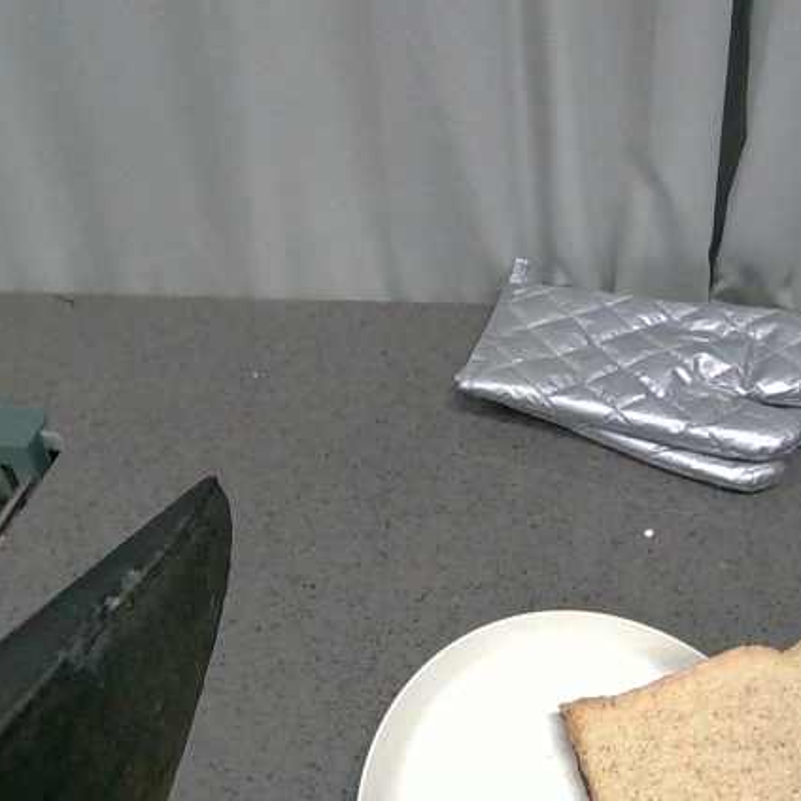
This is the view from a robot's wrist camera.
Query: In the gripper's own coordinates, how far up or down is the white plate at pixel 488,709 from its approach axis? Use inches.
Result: 9.9 inches down
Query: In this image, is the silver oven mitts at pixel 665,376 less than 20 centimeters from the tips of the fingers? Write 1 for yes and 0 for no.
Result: 0
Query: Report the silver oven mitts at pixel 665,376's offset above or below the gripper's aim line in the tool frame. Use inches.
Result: 7.9 inches down
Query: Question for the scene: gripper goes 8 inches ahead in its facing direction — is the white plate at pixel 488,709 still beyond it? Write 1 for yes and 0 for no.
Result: 0
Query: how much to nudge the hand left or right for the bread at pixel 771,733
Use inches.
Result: 4.6 inches right
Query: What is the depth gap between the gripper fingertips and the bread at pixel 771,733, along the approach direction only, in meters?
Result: 0.114 meters
